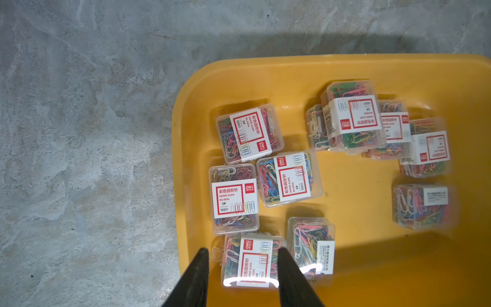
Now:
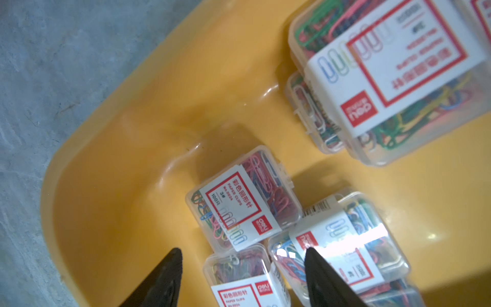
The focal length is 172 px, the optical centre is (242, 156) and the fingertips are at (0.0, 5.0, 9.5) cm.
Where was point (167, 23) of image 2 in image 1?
[261, 43]
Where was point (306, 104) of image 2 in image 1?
[316, 121]
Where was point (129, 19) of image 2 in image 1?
[240, 24]
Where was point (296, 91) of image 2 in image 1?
[313, 114]
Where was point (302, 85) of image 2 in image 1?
[318, 111]
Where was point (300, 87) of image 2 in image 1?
[317, 112]
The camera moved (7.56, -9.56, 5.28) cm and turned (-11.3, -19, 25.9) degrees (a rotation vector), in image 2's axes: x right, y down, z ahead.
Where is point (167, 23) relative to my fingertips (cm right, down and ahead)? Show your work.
Match in image 1: (261, 43)
Lens distortion: small
With the camera's turn undone = (261, 43) rotated by (11.3, 19, -25.9) degrees = (255, -30)
Parallax in x = 255 - 167 = 88 px
Pixels from centre = 255 - 242 = 13 px
Depth = (focal length * move right - pixels from centre * move ahead) / parallax = (172 * 7.56 - 13 * 5.28) / 88 = (1300.32 - 68.64) / 88 = 1231.68 / 88 = 14.0 cm
Right of the camera: about -6.1 cm
Down from the camera: about -10.1 cm
From the fingertips = (right, down, depth) - fingertips = (-6.1, -10.1, 14.0) - (0.0, 5.0, 9.5) = (-6.1, -15.1, 4.5) cm
Is that point where the fingertips would close? no
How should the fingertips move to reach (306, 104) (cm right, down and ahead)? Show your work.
Match in image 1: (316, 121)
Lens distortion: small
With the camera's turn undone = (316, 121) rotated by (11.3, 19, -25.9) degrees = (366, 17)
Parallax in y = 17 - 104 = -87 px
Pixels from centre = 17 - 156 = -139 px
Depth = (focal length * move down - pixels from centre * move ahead) / parallax = (172 * (-9.56) - (-139) * 5.28) / (-87) = (-1644.32 - (-733.92)) / (-87) = -910.4 / (-87) = 10.5 cm
Right of the camera = (x - centre x) * depth / focal length = (306 - 242) * 10.5 / 172 = 3.9 cm
Down from the camera = (y - centre y) * depth / focal length = (104 - 156) * 10.5 / 172 = -3.2 cm
From the fingertips = (right, down, depth) - fingertips = (3.9, -3.2, 10.5) - (0.0, 5.0, 9.5) = (3.9, -8.2, 1.0) cm
Is that point where the fingertips would close? no
